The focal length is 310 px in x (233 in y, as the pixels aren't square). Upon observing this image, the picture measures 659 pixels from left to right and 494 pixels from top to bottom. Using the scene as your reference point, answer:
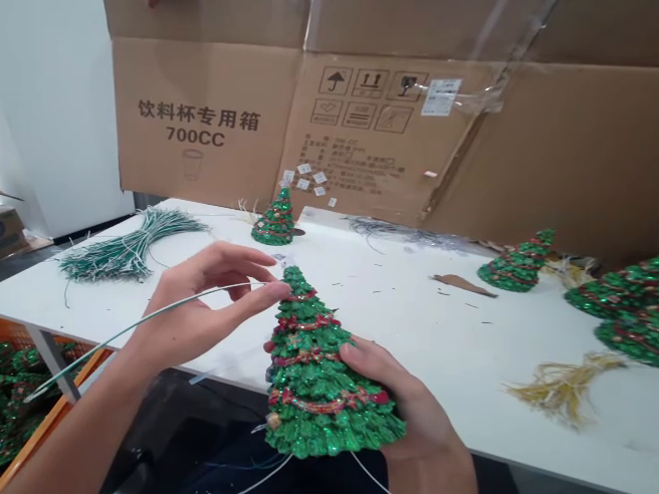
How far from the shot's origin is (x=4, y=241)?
49.05 inches

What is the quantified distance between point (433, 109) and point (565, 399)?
2.157ft

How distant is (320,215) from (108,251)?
0.587 metres

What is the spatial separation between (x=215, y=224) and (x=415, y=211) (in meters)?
0.477

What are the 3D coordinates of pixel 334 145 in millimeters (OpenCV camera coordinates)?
(6, -316, 753)

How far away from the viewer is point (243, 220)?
0.798 m

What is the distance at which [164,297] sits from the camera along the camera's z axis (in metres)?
0.217

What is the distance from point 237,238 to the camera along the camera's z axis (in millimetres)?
714

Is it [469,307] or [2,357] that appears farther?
[2,357]

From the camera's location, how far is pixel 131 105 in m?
0.704

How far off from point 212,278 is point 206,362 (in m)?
0.180

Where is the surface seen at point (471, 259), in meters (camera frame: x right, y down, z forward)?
(0.330, 0.040, 0.873)

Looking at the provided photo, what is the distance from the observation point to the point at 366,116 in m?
0.715

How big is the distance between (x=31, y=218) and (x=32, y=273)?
5.266 ft

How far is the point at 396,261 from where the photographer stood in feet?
2.508

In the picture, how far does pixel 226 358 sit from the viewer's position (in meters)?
0.377

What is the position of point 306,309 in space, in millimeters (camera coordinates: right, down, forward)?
(-21, 68, 259)

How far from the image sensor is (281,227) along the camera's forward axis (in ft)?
2.288

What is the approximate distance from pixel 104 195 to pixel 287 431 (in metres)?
1.976
